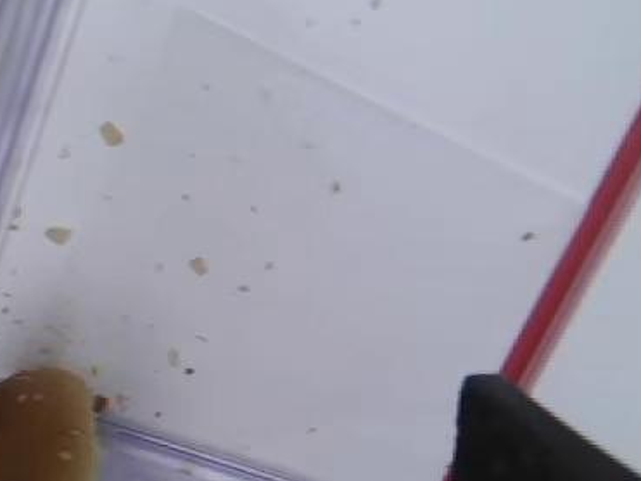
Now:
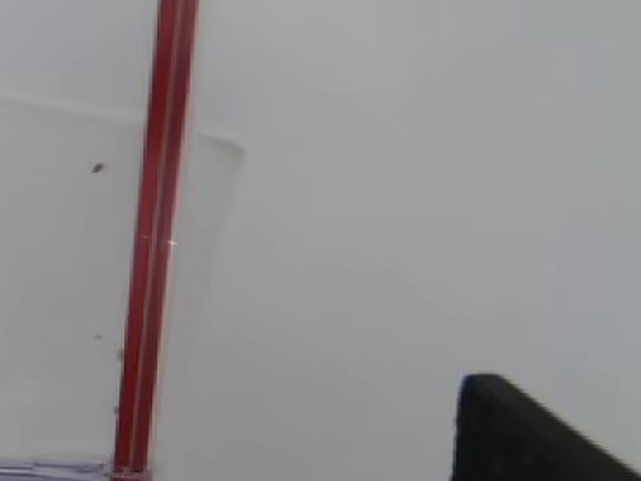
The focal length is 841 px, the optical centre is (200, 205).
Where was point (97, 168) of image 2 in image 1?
[526, 237]
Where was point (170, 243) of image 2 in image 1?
[565, 323]
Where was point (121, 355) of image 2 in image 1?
hidden
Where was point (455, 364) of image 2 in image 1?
out of view
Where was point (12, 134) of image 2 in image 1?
[460, 184]
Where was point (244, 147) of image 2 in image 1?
out of view
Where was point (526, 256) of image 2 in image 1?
out of view
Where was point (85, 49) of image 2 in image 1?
[560, 123]
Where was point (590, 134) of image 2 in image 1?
out of view
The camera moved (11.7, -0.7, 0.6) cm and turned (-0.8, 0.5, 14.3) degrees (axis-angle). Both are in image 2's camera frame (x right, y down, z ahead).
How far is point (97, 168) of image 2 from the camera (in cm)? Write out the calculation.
In image 1: (526, 237)
Lens distortion: small
Without the rotation = (526, 237) rotated by (0.8, -0.5, -14.3) degrees = (514, 145)
Shift in x = 514 - 97 = 417 px
Pixels from centre = 514 - 200 = 314 px
Depth = (focal length * move right - pixels from centre * move ahead) / shift = (841 * 11.7 - 314 * 0.6) / 417 = (9839.7 - 188.4) / 417 = 9651.3 / 417 = 23.1 cm
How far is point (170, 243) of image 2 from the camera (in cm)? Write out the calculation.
In image 1: (565, 323)
Lens distortion: small
Without the rotation = (565, 323) rotated by (0.8, -0.5, -14.3) degrees = (572, 218)
Shift in x = 572 - 170 = 402 px
Pixels from centre = 572 - 200 = 372 px
Depth = (focal length * move right - pixels from centre * move ahead) / shift = (841 * 11.7 - 372 * 0.6) / 402 = (9839.7 - 223.2) / 402 = 9616.5 / 402 = 23.9 cm
